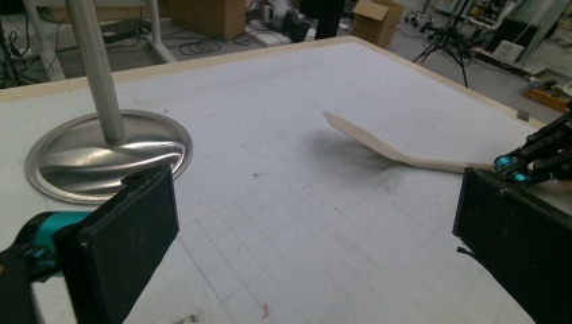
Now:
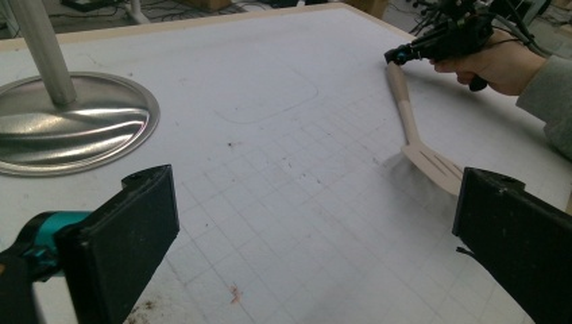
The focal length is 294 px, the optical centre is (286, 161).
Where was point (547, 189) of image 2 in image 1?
hidden
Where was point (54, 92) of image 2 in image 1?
[107, 129]
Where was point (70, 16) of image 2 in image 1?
hidden
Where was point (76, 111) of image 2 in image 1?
[124, 145]
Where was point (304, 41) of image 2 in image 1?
[318, 75]
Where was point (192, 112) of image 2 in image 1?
[221, 145]
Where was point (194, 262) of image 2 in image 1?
[229, 281]
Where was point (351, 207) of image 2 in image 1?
[365, 232]
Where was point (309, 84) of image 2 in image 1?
[324, 117]
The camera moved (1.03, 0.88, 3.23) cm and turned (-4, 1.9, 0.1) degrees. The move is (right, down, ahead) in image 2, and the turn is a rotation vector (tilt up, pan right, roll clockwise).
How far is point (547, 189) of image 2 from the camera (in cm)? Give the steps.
In image 1: hidden, so can't triangulate
Estimated depth ≈ 32.3 cm
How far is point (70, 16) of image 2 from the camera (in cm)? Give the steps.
In image 1: hidden, so can't triangulate
Estimated depth ≈ 170.6 cm
